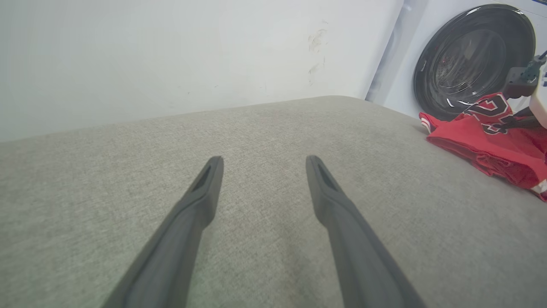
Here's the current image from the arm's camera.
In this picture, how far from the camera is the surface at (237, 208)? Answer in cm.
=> Maybe 15 centimeters.
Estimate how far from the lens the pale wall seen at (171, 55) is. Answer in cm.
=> It's about 41 centimeters away.
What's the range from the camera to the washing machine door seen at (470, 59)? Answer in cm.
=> The washing machine door seen at (470, 59) sits about 86 centimeters away.
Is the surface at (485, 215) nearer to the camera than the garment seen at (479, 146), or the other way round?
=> The surface at (485, 215), I think.
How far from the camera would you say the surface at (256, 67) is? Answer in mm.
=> Depth: 557 millimeters.
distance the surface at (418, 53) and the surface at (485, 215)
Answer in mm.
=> Roughly 896 millimeters in a straight line.
